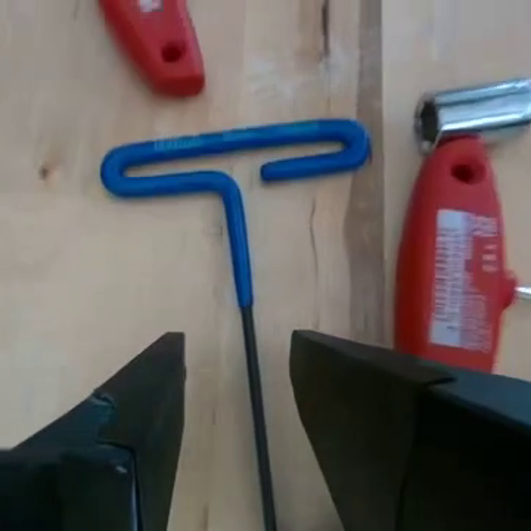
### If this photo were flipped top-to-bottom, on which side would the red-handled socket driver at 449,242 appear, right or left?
Right.

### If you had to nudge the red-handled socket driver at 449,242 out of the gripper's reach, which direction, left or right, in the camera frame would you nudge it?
Right.

